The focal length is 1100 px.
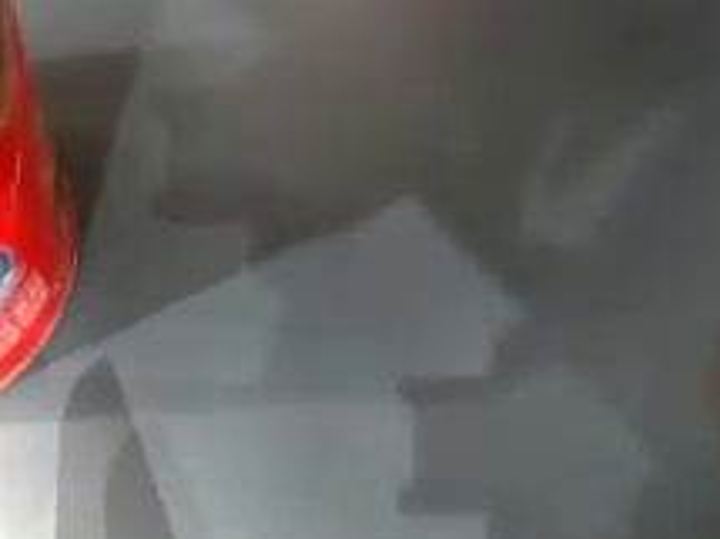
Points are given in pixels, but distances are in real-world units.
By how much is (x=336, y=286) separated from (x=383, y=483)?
0.041 m

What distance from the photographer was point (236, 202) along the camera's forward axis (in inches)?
8.95

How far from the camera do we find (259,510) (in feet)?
0.684

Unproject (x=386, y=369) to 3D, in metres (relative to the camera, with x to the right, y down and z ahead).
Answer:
(0.005, 0.020, 0.221)

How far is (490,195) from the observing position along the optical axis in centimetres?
22.8

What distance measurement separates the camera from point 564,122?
9.01 inches

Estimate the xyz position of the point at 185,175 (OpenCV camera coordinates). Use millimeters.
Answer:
(-37, -19, 227)

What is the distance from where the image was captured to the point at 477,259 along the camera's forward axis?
226 mm

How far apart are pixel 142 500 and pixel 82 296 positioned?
0.043m

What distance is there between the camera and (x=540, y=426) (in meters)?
0.219

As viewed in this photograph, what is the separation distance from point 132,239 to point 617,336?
0.098m

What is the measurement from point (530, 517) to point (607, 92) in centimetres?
8.6

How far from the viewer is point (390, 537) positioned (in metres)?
0.211

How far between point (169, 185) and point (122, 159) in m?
0.011

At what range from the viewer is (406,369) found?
22.1 cm

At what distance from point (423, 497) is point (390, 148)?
7.1cm

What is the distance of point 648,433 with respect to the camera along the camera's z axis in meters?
0.217

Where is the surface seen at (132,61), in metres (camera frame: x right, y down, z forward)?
(-0.049, -0.044, 0.232)
